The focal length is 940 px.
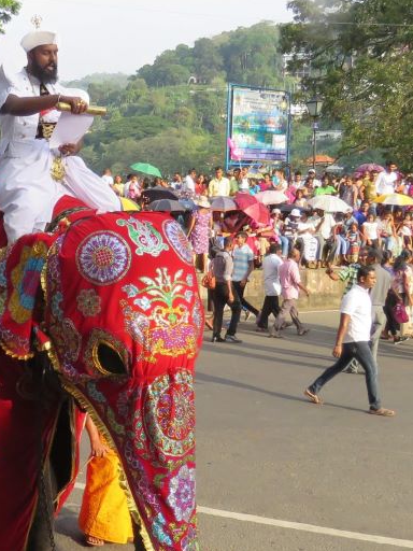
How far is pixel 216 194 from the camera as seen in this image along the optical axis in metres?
22.4

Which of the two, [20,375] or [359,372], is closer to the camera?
[20,375]

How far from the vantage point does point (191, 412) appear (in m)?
3.59

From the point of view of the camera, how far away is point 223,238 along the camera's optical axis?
682 inches

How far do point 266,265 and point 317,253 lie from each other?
4.59 meters

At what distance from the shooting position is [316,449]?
8.38 metres

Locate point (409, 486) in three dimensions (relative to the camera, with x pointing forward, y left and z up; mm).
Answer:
(7317, -1578, -1646)

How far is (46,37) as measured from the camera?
478 cm

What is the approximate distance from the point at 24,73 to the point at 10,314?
1.40 meters

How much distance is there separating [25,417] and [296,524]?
8.02 feet

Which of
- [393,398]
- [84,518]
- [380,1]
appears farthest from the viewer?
[380,1]

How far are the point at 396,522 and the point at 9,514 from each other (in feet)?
9.79

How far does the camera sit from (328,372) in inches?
412

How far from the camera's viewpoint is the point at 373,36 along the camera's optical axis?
28356mm

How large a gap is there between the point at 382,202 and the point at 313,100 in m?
7.79

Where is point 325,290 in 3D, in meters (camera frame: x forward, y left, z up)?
(20.21, -2.53, -0.32)

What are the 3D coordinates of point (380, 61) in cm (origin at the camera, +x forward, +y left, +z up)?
(2701, -487, 598)

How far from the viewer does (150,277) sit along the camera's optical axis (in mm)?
3688

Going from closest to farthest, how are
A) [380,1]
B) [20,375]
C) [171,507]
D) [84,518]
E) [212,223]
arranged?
[171,507], [20,375], [84,518], [212,223], [380,1]

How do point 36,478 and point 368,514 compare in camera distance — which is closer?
point 36,478

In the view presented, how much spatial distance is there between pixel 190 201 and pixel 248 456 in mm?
9079

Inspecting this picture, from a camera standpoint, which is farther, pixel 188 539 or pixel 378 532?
pixel 378 532

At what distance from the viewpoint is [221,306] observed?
1545cm
